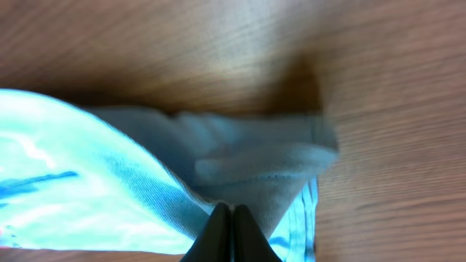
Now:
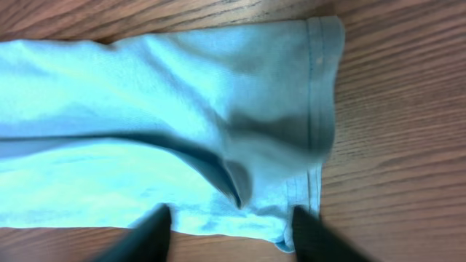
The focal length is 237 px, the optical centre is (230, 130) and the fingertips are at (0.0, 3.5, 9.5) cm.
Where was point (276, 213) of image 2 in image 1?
[281, 243]
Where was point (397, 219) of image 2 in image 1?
[373, 250]
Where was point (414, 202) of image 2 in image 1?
[384, 237]
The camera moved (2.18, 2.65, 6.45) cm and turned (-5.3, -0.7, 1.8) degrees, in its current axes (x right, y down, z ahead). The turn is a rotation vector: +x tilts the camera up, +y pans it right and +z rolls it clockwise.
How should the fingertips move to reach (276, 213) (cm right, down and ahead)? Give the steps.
Same point in image 1: (281, 243)
Lens distortion: small
With the camera's turn undone = (281, 243) rotated by (5.3, 0.7, -1.8) degrees = (285, 216)
Parallax in x = 285 − 276 = 9 px, too small to triangulate
Estimated depth ≈ 19.0 cm
Right of the camera = (x − centre x) × depth / focal length = (276 − 230) × 19.0 / 237 = 3.7 cm
Down from the camera = (y − centre y) × depth / focal length = (213 − 130) × 19.0 / 237 = 6.7 cm
Offset = (right, down, depth) − fingertips = (3.7, 6.7, 19.0) − (0.0, 3.5, 9.5) = (3.7, 3.2, 9.5) cm
Would the fingertips close on that exact spot? no
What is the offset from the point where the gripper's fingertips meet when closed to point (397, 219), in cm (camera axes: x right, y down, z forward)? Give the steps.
Same point in image 1: (373, 250)
Lens distortion: small
With the camera's turn undone = (373, 250) rotated by (5.3, 0.7, -1.8) degrees = (374, 220)
Parallax in x = 374 − 397 = -23 px
Pixels from centre = 374 − 230 = 144 px
Depth = (focal length × move right − pixels from centre × move ahead) / parallax = (237 × 2.18 − 144 × 6.45) / (-23) = (516.66 − 928.8) / (-23) = -412.14 / (-23) = 17.9 cm
Right of the camera = (x − centre x) × depth / focal length = (397 − 230) × 17.9 / 237 = 12.6 cm
Down from the camera = (y − centre y) × depth / focal length = (219 − 130) × 17.9 / 237 = 6.7 cm
Offset = (right, down, depth) − fingertips = (12.6, 6.7, 17.9) − (0.0, 3.5, 9.5) = (12.6, 3.2, 8.4) cm
Would the fingertips close on that exact spot? no
